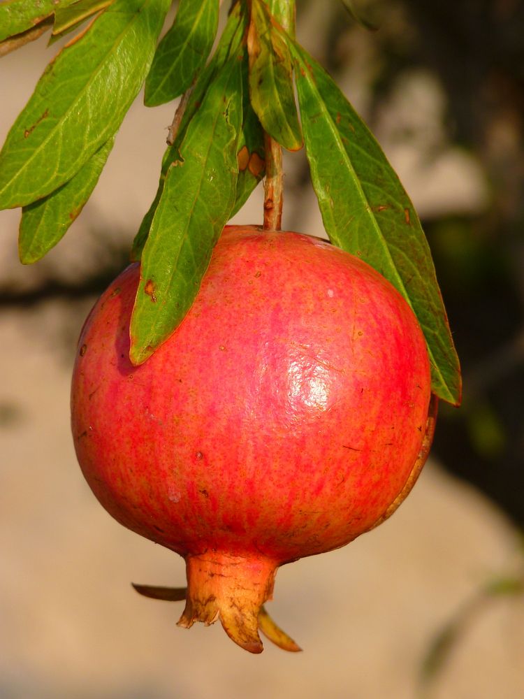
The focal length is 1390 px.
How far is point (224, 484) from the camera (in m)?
0.307
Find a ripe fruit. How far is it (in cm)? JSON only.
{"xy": [253, 419], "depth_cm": 30.5}
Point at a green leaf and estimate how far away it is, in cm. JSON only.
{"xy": [373, 212], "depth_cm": 34.4}
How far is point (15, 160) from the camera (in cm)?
31.6
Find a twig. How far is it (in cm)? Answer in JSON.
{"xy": [273, 184], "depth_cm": 34.4}
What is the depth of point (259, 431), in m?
0.305
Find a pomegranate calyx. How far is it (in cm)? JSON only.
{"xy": [263, 614], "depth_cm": 35.0}
